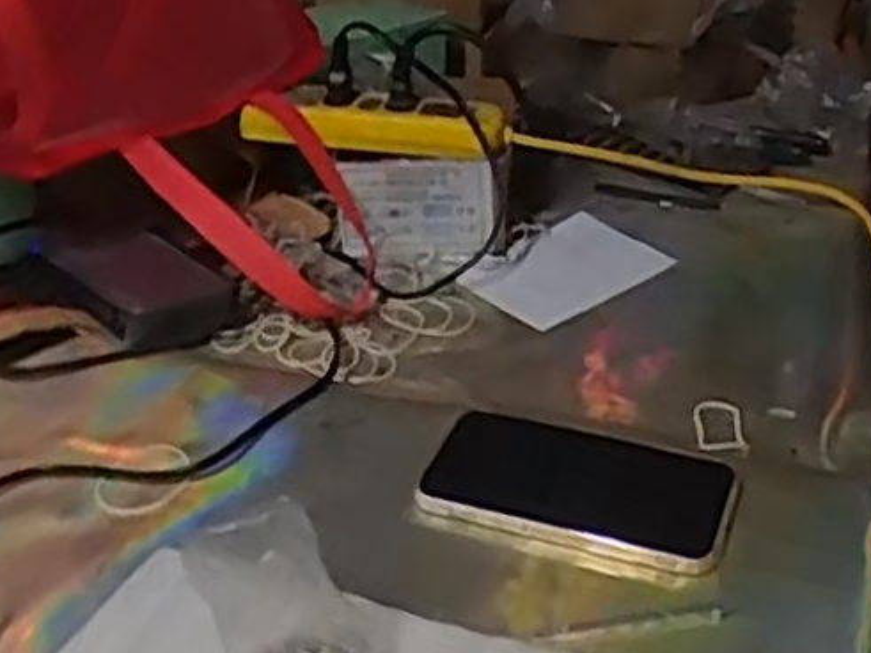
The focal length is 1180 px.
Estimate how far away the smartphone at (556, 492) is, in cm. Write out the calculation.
Edges: (431, 459), (728, 527)
True size across the view ≈ 14.9 cm
Size in pixels = √((728 − 431)² + (527 − 459)²) = 305 px
Depth = focal length × true size ÷ size in pixels = 1180 × 14.9 ÷ 305 = 57.6 cm
